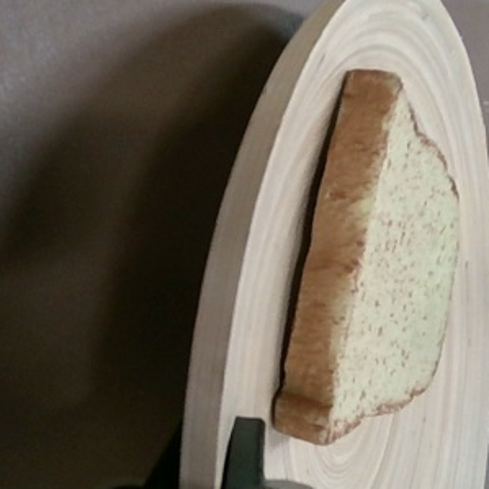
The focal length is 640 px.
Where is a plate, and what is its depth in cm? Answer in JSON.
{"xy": [252, 215], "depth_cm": 13.6}
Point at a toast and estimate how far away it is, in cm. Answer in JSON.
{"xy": [381, 265], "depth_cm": 20.3}
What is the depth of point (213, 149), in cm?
20.7
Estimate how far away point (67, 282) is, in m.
0.162
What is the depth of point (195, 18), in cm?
19.7
